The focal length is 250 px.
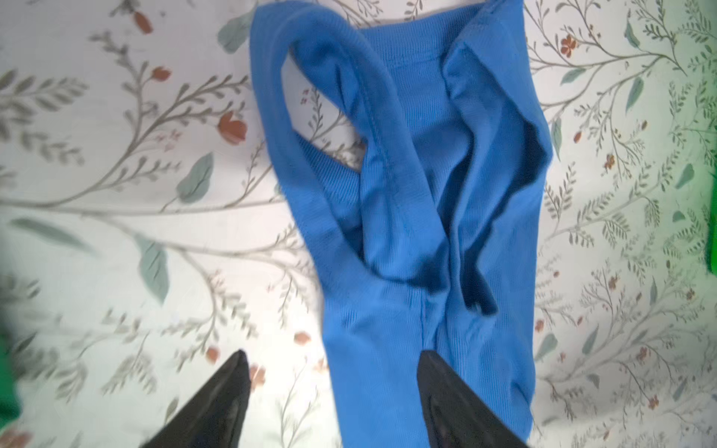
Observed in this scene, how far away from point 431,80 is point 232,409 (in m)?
0.194

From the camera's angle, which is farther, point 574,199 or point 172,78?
point 574,199

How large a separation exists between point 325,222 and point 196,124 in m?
0.089

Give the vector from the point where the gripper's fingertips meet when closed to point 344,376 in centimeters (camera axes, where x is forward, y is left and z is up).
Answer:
(8.6, -0.6, -5.3)

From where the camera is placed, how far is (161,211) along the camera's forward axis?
142 millimetres

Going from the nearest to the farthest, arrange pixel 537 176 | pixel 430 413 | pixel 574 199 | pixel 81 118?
pixel 430 413 → pixel 81 118 → pixel 537 176 → pixel 574 199

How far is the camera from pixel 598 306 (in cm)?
24.7

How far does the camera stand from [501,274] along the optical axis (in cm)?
20.4

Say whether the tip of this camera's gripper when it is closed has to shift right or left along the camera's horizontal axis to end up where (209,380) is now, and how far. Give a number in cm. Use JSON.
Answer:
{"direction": "left", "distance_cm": 3.8}

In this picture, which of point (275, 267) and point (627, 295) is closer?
point (275, 267)

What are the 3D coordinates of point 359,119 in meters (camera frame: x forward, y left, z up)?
(0.155, -0.013, 0.059)

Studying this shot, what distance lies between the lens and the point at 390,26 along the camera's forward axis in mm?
158

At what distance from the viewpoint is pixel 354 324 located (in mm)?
169

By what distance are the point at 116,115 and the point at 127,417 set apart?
0.543ft

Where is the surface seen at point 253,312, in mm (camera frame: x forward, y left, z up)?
(162, 54, -54)

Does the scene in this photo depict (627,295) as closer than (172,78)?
No

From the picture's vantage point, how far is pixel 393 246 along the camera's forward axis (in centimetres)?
16.6

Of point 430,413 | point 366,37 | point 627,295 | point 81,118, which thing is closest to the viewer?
point 430,413

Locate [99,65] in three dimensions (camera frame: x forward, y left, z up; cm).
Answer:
(12.6, 12.0, 7.4)

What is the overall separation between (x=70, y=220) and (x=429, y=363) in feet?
0.603

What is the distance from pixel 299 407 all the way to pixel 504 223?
0.653 ft

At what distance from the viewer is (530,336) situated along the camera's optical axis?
226mm

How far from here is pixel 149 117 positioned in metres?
0.135

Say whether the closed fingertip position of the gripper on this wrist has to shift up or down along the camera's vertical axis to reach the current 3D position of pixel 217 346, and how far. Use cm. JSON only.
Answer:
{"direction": "down", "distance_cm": 2.3}

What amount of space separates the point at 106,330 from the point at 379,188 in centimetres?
17.7

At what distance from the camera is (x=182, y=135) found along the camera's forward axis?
5.50 inches

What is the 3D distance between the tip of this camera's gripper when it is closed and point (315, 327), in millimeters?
84
